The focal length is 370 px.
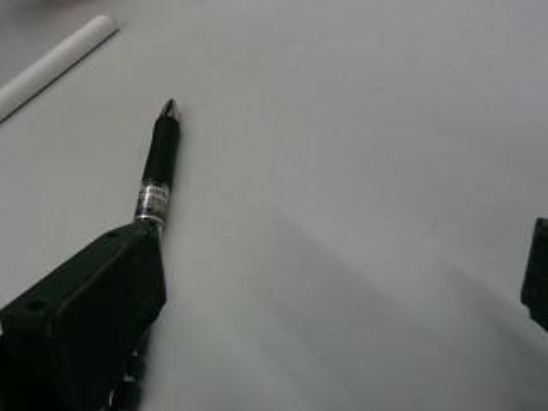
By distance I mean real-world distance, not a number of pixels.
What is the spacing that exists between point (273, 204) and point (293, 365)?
0.201 feet

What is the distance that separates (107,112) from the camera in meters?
0.212

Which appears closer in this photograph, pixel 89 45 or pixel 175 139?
pixel 175 139

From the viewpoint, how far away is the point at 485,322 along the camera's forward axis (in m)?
0.106

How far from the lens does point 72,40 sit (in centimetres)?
24.5

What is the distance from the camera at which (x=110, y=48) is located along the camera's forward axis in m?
0.250

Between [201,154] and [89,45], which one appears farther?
[89,45]

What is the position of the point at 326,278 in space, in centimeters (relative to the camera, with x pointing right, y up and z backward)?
(1.8, -2.5, -12.7)

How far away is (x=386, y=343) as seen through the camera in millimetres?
111

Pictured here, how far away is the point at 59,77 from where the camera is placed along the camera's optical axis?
24.6cm

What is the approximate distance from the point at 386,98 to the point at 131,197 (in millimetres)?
123

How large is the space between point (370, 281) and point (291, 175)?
0.056 m

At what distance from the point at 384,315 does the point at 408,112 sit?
8.9cm

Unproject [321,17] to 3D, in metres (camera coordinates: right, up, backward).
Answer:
(0.027, 0.108, -0.211)

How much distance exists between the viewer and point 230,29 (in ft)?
0.744

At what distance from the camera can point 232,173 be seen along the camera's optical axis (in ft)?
0.538

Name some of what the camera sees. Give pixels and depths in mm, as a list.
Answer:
- long tube [23,84]: 233 mm
- pen [154,172]: 163 mm

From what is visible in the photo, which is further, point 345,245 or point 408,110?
point 408,110
